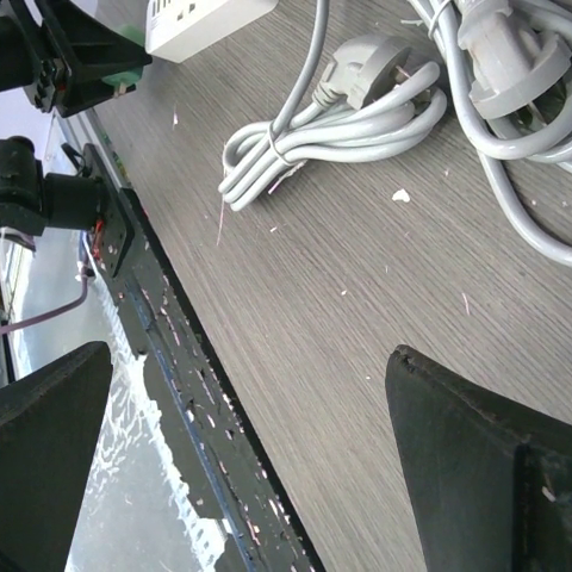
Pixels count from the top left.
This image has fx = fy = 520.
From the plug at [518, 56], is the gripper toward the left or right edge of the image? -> left
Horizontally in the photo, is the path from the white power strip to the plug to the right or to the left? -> right
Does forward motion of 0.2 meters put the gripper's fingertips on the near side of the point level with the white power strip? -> yes
